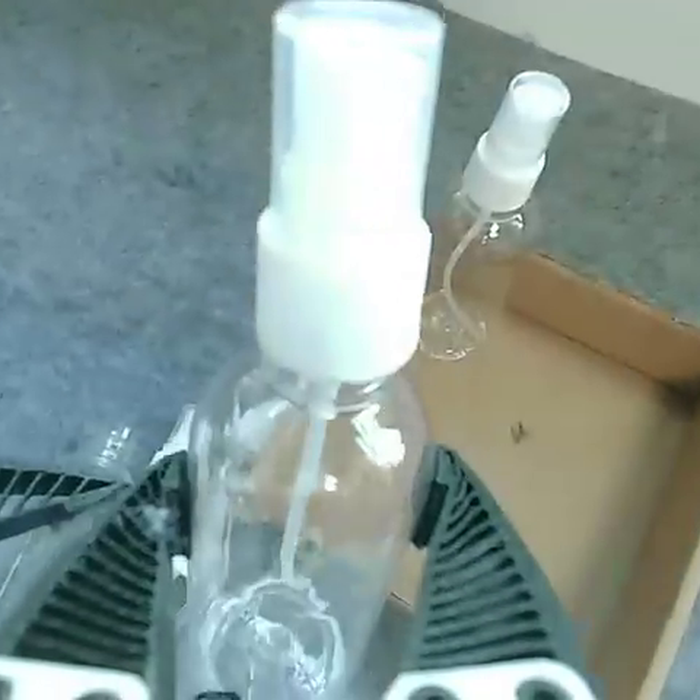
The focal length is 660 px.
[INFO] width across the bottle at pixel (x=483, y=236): 2.9 centimetres.
